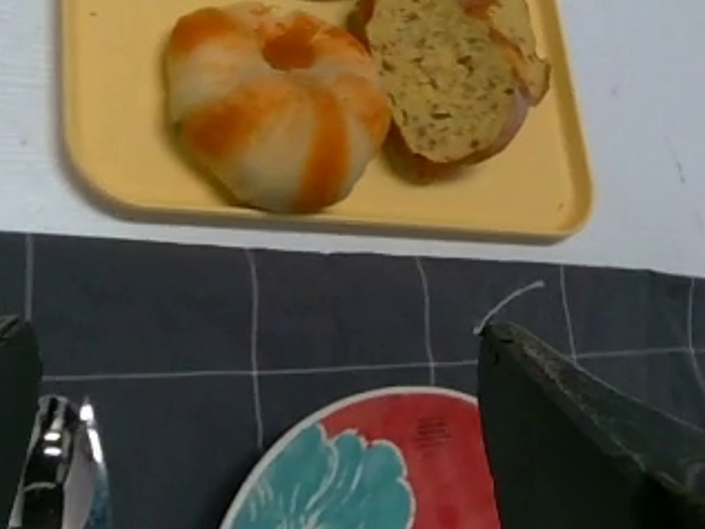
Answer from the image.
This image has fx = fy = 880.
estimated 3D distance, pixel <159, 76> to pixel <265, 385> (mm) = 150
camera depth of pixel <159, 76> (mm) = 397
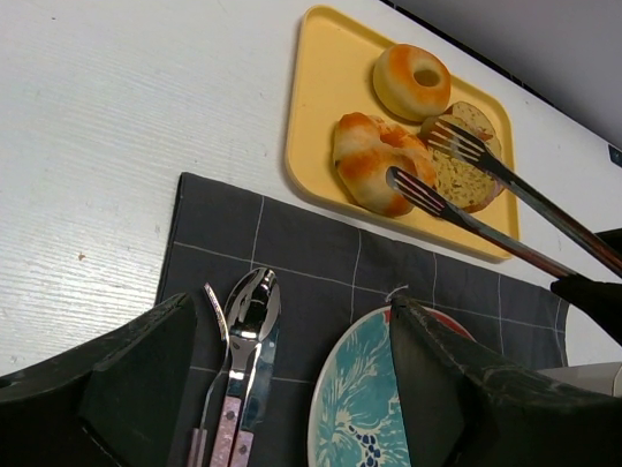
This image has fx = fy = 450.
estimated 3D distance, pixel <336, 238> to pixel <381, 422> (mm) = 162
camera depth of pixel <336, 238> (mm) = 409
